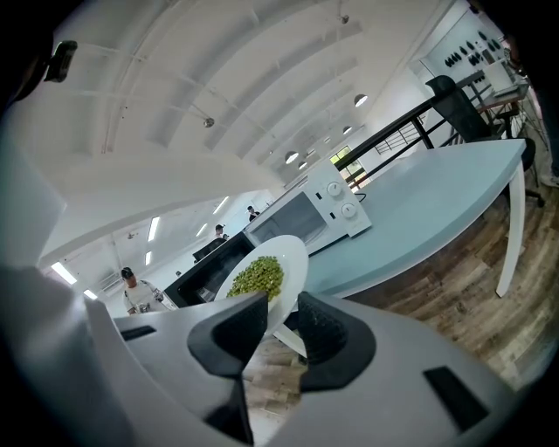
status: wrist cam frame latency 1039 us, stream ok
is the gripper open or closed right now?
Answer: mostly closed, gripping something
Depth-wise, the surface at (179, 163) or the surface at (253, 120): which comes first? Return JSON.
Answer: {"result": "surface at (179, 163)"}
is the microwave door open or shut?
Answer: The microwave door looks shut.
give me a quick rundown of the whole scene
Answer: A gripper with black fingers is holding a white plate of small green pieces in front of a white microwave on a pale blue-green table. The room is a bright, white, high-ceilinged space with a wood-look floor and an office chair off to the right. A few people are visible in the background on the left.
Camera-wise, the surface at (248, 139) or the plate at (292, 258), which is closer? Return JSON.
Answer: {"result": "plate at (292, 258)"}
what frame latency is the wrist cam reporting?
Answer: The wrist cam is reporting a frame latency of 1039 us.
